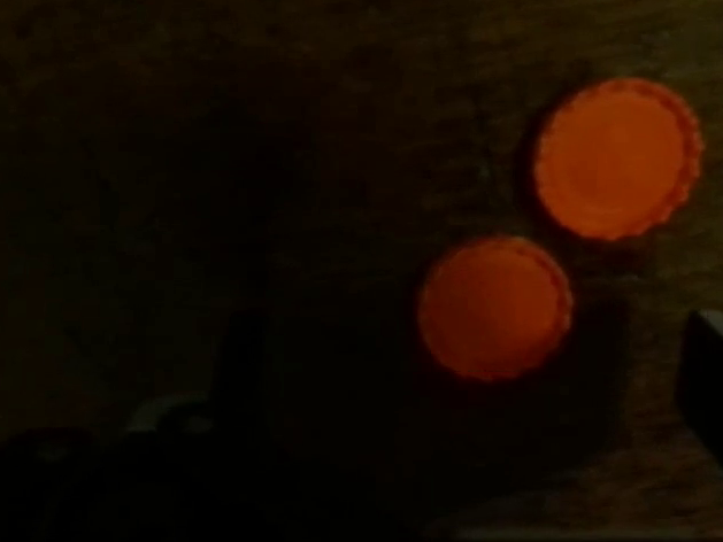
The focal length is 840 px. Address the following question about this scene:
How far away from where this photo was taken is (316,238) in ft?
0.560

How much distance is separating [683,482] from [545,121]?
3.87 inches

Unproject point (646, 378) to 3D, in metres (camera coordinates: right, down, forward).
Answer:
(0.063, 0.024, 0.191)

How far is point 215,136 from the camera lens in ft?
0.525

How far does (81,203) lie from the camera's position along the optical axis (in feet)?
0.537

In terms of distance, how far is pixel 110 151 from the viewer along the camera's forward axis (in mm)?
160

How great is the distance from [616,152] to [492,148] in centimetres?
2.4

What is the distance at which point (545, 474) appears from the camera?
0.201m

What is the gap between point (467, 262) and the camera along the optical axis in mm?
174

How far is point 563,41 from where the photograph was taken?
0.517ft

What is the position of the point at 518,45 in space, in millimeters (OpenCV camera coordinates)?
(29, -42, 157)

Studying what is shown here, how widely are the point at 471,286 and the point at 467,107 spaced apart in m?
0.038

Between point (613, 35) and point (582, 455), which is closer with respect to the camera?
point (613, 35)

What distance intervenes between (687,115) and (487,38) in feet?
0.133

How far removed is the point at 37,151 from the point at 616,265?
0.391ft

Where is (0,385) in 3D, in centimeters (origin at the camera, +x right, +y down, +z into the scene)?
(-7.8, 2.5, 18.0)

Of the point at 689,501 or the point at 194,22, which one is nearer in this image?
the point at 194,22

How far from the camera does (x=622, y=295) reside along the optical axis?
18.2 cm

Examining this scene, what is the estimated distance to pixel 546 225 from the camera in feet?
0.568

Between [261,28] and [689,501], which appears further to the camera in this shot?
[689,501]
